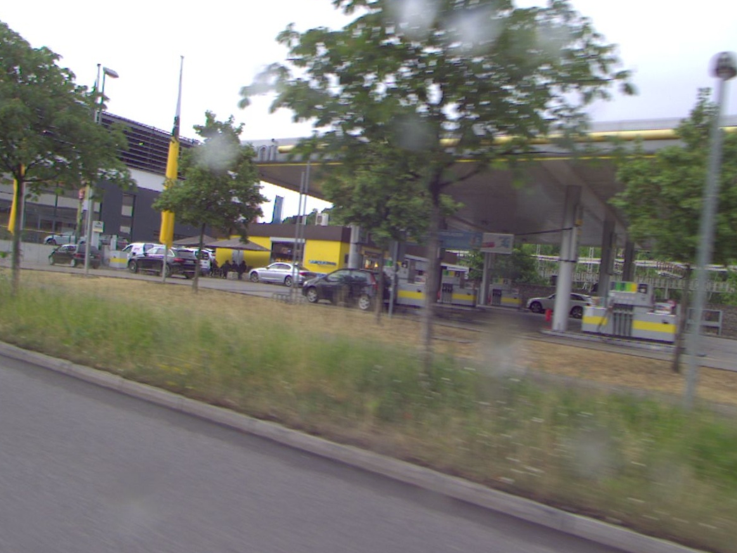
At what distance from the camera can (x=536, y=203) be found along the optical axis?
26867 mm

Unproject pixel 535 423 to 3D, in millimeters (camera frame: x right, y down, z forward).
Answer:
(1772, 1491, 6508)

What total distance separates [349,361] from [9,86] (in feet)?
26.9

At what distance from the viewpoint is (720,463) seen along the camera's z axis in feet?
17.5

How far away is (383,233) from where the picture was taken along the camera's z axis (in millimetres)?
15835

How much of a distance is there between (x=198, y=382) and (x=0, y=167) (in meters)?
7.95

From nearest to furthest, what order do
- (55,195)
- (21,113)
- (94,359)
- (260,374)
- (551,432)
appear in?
(551,432), (260,374), (94,359), (21,113), (55,195)

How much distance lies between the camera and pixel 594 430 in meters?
5.99

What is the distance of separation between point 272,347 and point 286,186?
22.6 metres

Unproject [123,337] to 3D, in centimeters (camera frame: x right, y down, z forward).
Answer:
(-337, 81, 871)

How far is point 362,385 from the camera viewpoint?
7.36 meters

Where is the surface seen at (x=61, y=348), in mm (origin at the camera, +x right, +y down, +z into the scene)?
(-4270, 972, 8807)

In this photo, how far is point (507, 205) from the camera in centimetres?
2820

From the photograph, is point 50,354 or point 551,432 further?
point 50,354

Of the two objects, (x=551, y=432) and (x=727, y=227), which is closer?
(x=551, y=432)

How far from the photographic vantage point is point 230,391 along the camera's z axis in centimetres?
713

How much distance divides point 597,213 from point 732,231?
47.4 ft

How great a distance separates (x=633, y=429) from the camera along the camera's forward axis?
6.63 m

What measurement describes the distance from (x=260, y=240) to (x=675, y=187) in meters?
37.3

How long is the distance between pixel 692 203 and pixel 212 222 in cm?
1435

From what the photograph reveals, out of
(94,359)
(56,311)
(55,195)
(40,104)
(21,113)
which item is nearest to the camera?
(94,359)

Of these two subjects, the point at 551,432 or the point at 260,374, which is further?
the point at 260,374

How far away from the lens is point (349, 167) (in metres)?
7.36
